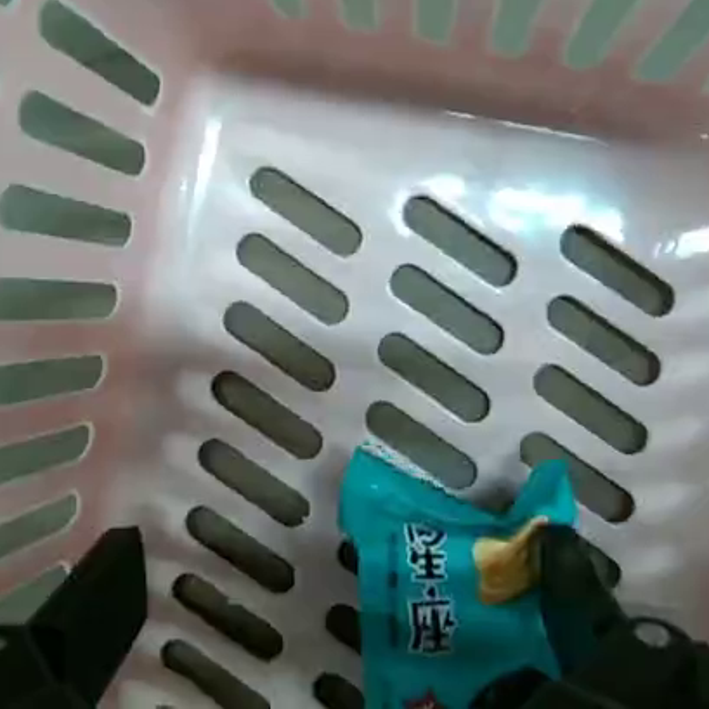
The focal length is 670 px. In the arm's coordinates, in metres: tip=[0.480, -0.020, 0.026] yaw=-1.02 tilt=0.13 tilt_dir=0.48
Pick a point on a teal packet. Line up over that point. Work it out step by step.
Teal packet: pixel (448, 578)
Spot straight below the gripper: (348, 521)
Gap right in the picture ≈ 0.023 m
Gap up in the picture ≈ -0.011 m
Picture right, in the arm's axes = (cos(yaw), sin(yaw)) = (cos(-1.02), sin(-1.02)) = (0.523, -0.852)
Picture up, in the arm's axes = (-sin(yaw), cos(yaw)) = (0.852, 0.523)
Move = gap right · picture right + gap up · picture up = 0.023 · (0.523, -0.852) + (-0.011) · (0.852, 0.523) = (0.003, -0.025) m
Target = tip + move = (0.480, -0.020) + (0.003, -0.025) = (0.483, -0.045) m
Length of the move = √(0.003² + (-0.025)²) = 0.025 m
Lined up before the move (within 0.02 m)? 0.025 ≥ 0.02, so no
